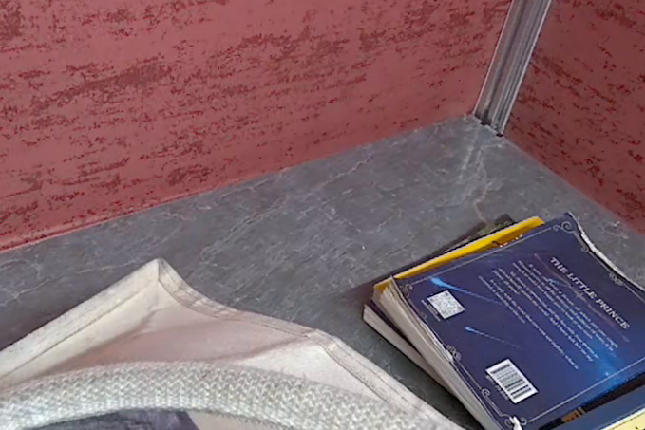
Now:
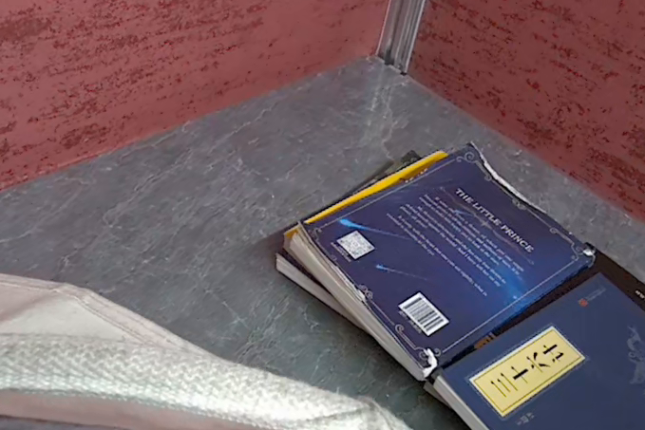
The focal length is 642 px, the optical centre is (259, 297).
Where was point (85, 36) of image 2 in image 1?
[199, 84]
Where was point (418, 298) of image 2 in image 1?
[506, 364]
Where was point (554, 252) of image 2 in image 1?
out of view
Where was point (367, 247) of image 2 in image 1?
[457, 308]
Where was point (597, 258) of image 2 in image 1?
out of view
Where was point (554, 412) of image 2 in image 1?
out of view
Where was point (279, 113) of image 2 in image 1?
[374, 166]
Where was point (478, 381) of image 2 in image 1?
out of view
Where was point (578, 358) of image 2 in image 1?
out of view
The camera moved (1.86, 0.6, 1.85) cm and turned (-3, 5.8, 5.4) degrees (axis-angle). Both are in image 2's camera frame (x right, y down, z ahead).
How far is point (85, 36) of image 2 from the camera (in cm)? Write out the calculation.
Match in image 1: (199, 84)
Lens distortion: small, but non-square pixels can throw off triangulation
Depth by eye ≈ 57.4 cm
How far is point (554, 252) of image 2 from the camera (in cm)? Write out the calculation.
Match in image 1: out of view, so can't triangulate
Depth by eye ≈ 52.0 cm
